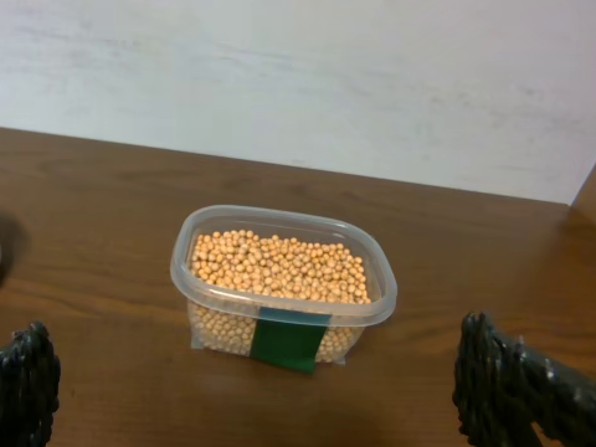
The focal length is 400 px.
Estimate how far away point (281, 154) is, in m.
0.618
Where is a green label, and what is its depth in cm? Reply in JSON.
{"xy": [286, 342], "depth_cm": 27.8}
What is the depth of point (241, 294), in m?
0.252
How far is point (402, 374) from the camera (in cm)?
30.4
